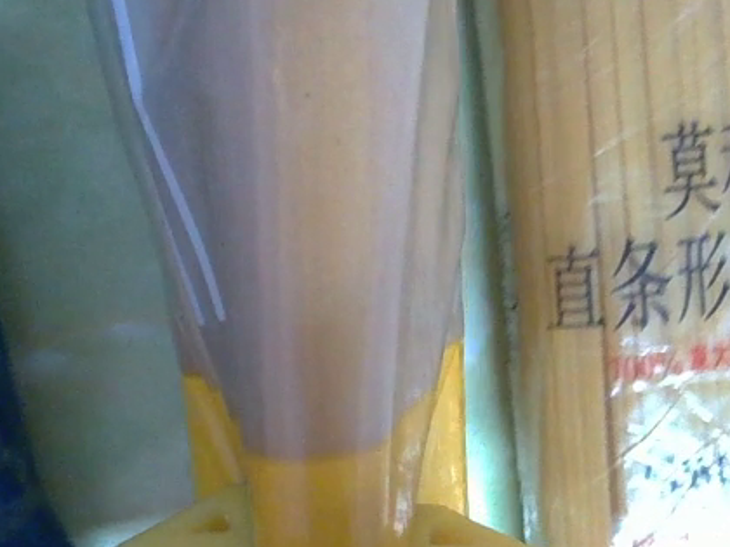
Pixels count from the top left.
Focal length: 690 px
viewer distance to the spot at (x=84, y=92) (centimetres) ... 11.1
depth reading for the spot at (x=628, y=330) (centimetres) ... 11.4
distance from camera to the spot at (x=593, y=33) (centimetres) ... 10.9
